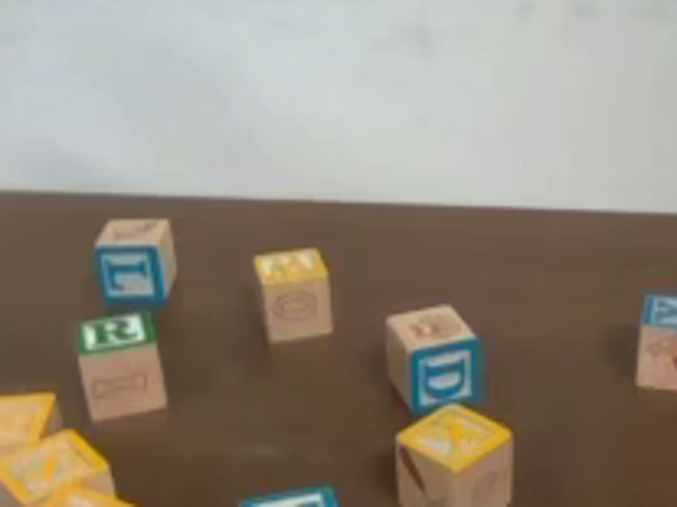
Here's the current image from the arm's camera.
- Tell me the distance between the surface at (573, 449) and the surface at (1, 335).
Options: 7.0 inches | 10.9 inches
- 10.9 inches
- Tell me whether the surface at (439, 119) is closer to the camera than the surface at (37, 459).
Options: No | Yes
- No
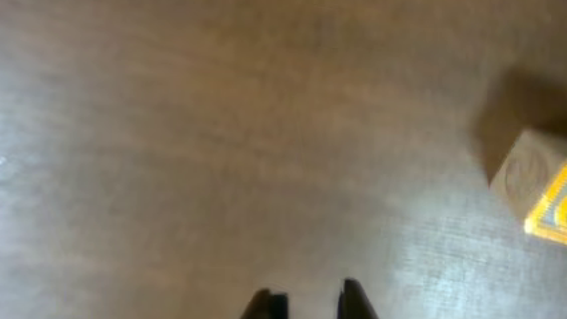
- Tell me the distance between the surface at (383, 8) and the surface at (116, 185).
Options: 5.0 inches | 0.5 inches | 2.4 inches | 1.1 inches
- 5.0 inches
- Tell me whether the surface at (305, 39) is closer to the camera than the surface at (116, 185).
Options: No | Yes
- Yes
